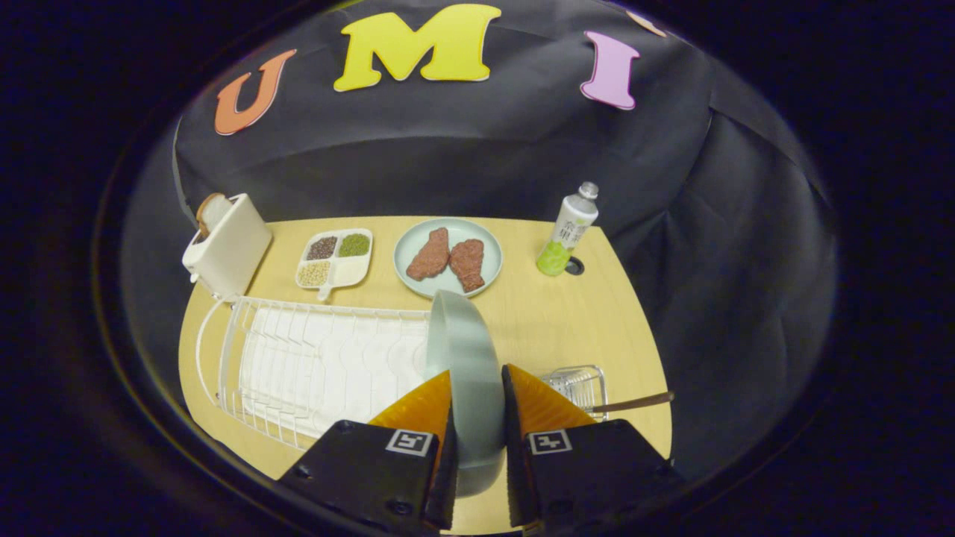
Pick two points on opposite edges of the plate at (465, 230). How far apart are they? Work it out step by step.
Real size: about 21.8 cm
Opposite edges: (394, 258), (502, 256)
Apparent size = sqrt((502 - 394)^2 + (258 - 256)^2) = 108 px
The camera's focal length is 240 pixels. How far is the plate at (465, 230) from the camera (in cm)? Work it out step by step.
Distance from the camera = focal length * real size / apparent size = 240 * 21.8 / 108 = 48.4 cm
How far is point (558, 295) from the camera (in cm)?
46.3
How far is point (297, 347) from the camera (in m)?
0.294
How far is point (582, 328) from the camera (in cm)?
41.7
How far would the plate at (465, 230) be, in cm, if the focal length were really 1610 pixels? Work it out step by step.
Distance from the camera = focal length * real size / apparent size = 1610 * 21.8 / 108 = 325.0 cm
